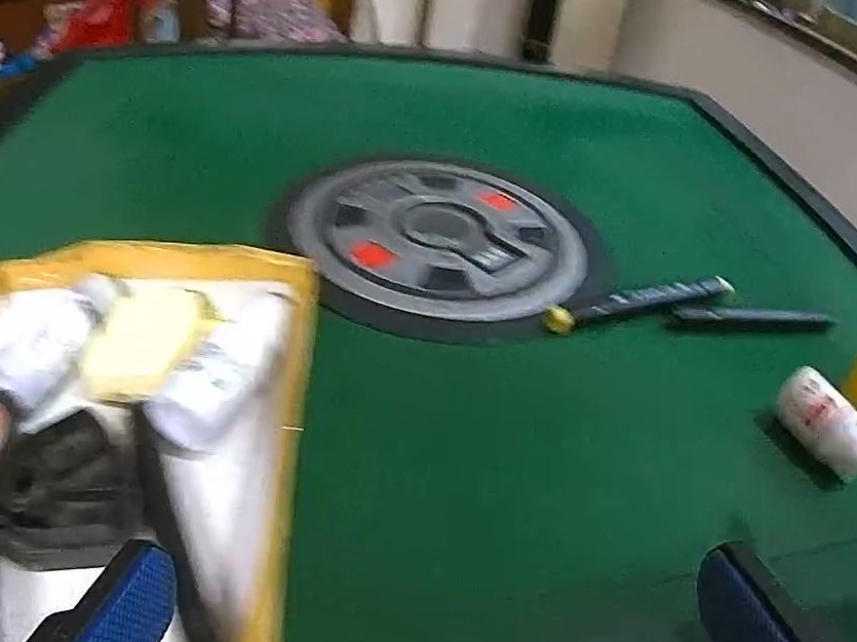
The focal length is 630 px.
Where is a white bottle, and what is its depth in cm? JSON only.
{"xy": [193, 409], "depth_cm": 23.7}
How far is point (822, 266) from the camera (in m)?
0.481
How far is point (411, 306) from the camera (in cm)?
35.2
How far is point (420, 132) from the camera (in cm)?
54.1
